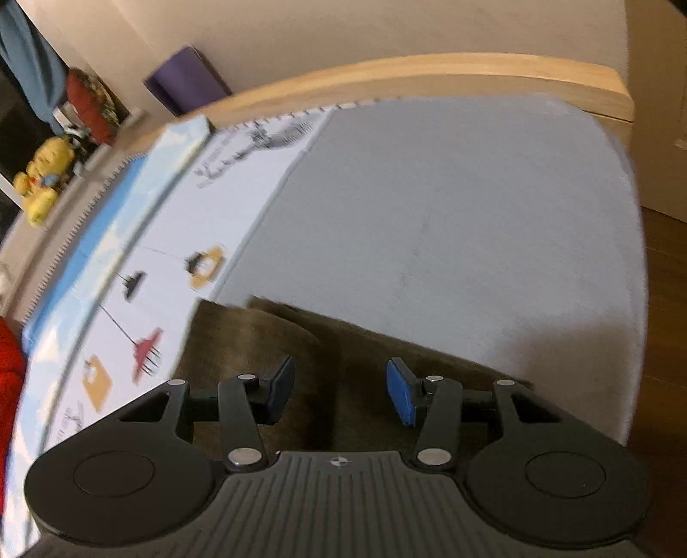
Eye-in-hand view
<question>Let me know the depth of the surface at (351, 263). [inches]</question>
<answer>11.2 in.</answer>
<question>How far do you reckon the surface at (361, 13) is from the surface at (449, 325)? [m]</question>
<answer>0.836 m.</answer>
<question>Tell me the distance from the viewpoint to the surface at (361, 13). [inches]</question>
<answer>23.7 in.</answer>
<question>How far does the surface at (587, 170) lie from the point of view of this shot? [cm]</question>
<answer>22.3 cm.</answer>
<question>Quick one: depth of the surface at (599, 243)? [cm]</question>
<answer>19.1 cm.</answer>
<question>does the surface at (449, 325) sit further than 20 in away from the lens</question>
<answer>No.</answer>
